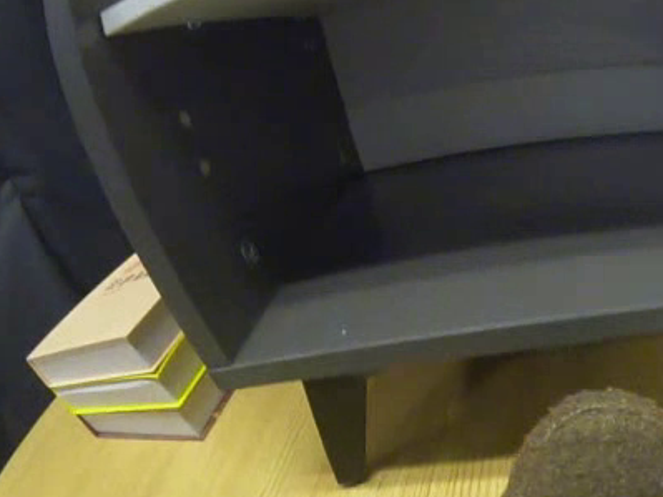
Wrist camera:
In the actual world, point 162,55 is how far from the open shoe cabinet @ 497,195?
(A) 15 cm (B) 10 cm (C) 22 cm
C

How far away does point 215,82 sit from the point where this was shot?
(A) 28 cm (B) 16 cm
A

What's the as-the-crow-flies distance from point 289,60 to point 250,266?
(A) 19 cm (B) 68 cm (C) 36 cm (D) 10 cm
A

Who's closer to the camera, the open shoe cabinet @ 497,195 or point 349,328?
(A) point 349,328 (B) the open shoe cabinet @ 497,195
A

Is point 250,266 less than 10 cm from the camera?
(A) Yes (B) No
B

What distance is point 422,29 from the camera at?
(A) 170 cm (B) 85 cm (C) 42 cm (D) 342 cm
C

Less than 19 cm between the lens and point 162,55?
(A) Yes (B) No
B

